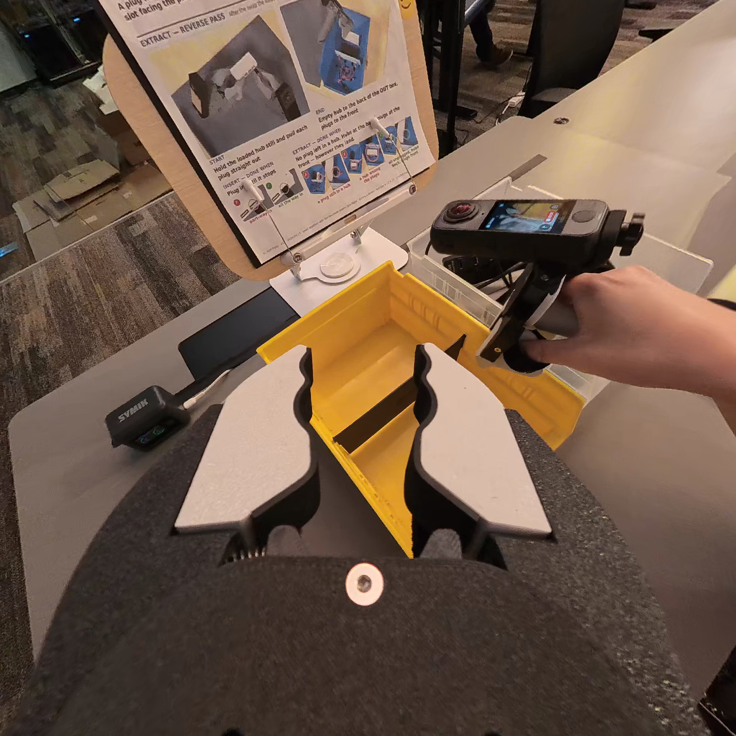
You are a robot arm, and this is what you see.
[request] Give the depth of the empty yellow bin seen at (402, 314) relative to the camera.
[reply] 46.0 centimeters
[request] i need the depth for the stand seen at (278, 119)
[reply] 33.0 centimeters
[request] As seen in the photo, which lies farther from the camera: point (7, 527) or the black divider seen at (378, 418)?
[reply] point (7, 527)
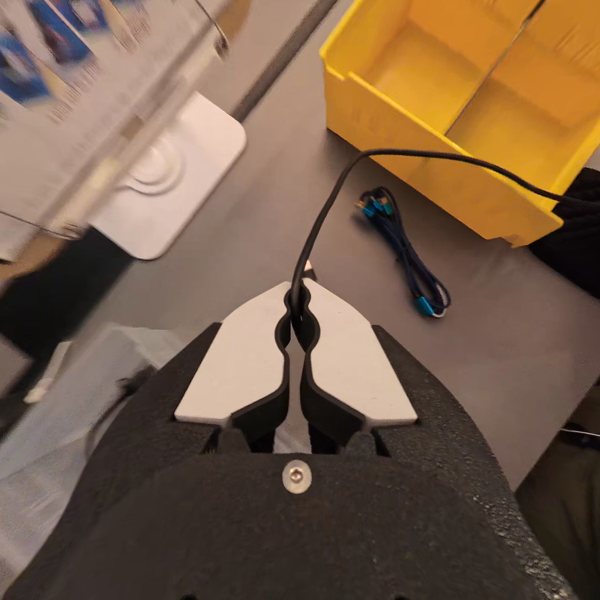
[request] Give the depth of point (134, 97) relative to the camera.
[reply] 18.8 centimeters
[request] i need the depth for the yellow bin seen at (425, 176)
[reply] 29.6 centimeters
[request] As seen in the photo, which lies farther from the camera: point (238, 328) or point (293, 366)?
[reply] point (293, 366)
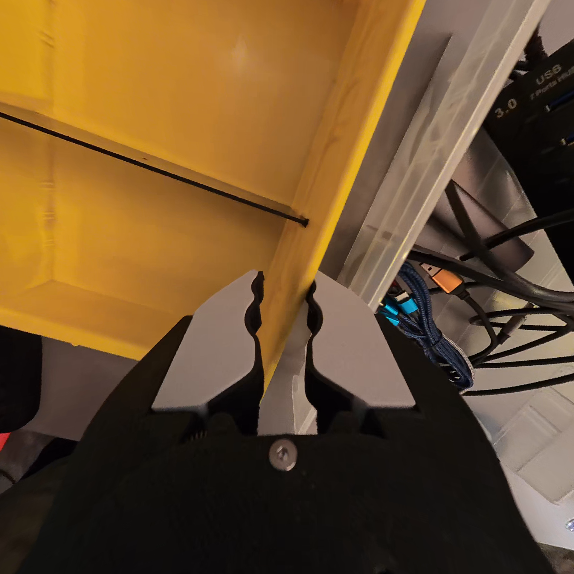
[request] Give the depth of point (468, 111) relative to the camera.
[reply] 9.8 centimeters
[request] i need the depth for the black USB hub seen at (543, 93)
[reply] 14.0 centimeters
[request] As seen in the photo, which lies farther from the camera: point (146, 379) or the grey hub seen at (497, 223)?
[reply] the grey hub seen at (497, 223)
